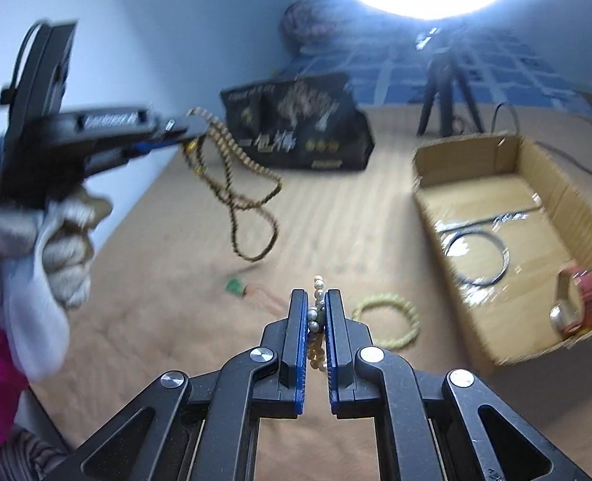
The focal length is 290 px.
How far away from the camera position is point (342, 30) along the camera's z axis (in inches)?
34.76

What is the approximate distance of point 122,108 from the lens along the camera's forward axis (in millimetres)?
132

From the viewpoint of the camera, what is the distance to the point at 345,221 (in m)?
0.35

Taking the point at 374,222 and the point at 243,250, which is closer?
the point at 374,222

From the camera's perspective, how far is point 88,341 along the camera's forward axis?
354mm

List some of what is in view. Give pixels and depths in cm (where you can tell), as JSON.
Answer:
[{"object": "white pearl strand", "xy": [318, 287]}, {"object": "dark ring bangle", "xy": [477, 258]}, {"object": "open cardboard box", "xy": [571, 210]}, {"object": "red watch", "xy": [576, 300]}, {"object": "green pendant", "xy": [234, 287], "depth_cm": 34.1}, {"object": "necklace", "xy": [236, 188]}]

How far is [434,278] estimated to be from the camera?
26.4cm

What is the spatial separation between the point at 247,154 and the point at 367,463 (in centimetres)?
47.4

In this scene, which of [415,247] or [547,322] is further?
[415,247]

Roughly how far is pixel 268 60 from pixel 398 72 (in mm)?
516

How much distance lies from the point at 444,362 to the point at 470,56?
91.0 centimetres

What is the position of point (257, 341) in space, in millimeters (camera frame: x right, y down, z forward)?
(-40, 104, 286)

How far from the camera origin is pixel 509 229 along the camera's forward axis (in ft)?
0.85

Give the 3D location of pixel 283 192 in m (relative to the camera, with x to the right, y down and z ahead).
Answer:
(-0.019, -0.071, 0.431)

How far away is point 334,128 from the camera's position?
1.241ft

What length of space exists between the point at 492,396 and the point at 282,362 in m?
0.06

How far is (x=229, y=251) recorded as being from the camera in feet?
1.26
